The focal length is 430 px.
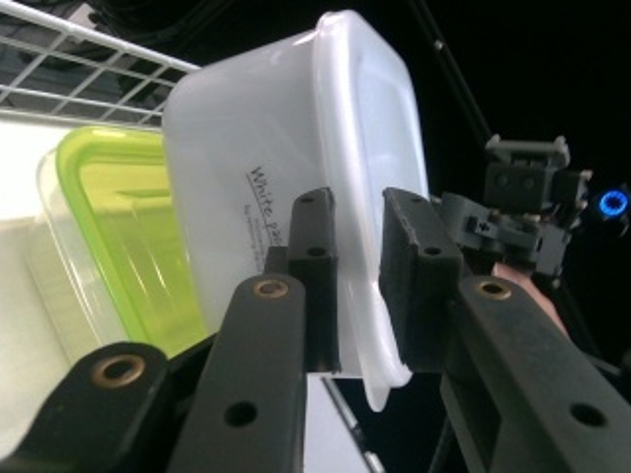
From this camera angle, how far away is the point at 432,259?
0.078 meters

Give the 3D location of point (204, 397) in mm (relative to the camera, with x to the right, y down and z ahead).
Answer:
(-14, 20, 53)

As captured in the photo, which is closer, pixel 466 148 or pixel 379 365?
pixel 379 365

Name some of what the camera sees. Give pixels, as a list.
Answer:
- green-lidded container (133, 237)
- white container (267, 148)

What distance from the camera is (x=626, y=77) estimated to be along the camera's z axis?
970 millimetres

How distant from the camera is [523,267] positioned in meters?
0.253

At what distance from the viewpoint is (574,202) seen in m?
0.288

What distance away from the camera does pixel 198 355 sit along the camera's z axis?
0.070 m

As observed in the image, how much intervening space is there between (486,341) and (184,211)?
0.389 feet

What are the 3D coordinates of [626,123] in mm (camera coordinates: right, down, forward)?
(743, -271, 992)

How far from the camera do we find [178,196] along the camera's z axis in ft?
0.501

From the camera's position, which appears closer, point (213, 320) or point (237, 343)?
point (237, 343)

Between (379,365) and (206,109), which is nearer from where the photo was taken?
(379,365)

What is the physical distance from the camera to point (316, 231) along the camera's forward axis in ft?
0.303

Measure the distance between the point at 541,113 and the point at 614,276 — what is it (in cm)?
46.7

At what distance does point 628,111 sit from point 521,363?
47.91 inches

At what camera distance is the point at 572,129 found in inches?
40.53

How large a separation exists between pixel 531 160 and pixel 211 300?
0.247 meters
